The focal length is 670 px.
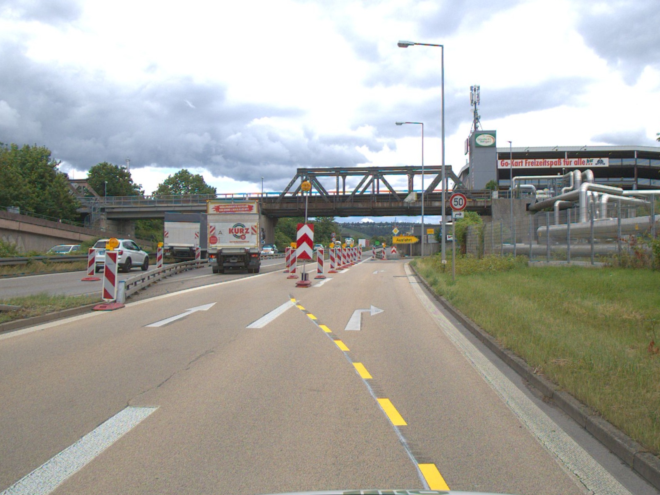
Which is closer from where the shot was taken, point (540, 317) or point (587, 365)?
point (587, 365)

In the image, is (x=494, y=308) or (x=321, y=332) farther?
(x=494, y=308)

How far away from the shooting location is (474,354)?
9399 millimetres

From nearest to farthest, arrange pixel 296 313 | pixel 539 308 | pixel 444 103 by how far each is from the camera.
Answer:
1. pixel 539 308
2. pixel 296 313
3. pixel 444 103

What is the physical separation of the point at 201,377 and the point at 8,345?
4.01 meters

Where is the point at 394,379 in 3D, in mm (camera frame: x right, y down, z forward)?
(746, 1457, 7695)

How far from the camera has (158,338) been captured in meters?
10.9

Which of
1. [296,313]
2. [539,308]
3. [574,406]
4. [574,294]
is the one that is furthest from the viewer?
[574,294]

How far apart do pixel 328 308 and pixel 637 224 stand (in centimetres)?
1237

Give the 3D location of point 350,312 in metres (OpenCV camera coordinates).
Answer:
(0.45, 1.41, 15.11)

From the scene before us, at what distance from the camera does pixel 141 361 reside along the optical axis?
8.83m

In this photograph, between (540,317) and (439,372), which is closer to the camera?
(439,372)

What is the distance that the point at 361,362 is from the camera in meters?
8.69

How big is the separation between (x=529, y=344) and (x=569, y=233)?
21189 mm

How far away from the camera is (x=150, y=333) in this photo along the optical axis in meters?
11.4

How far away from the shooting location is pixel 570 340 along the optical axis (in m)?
8.85

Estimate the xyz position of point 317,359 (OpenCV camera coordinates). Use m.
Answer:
(-0.17, 1.43, 8.90)

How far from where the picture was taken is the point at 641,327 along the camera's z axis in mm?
11386

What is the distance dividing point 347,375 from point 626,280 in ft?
41.1

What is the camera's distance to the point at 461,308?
14.5 meters

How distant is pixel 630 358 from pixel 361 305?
32.4ft

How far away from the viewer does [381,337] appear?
1112 centimetres

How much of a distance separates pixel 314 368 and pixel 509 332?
3.51 meters
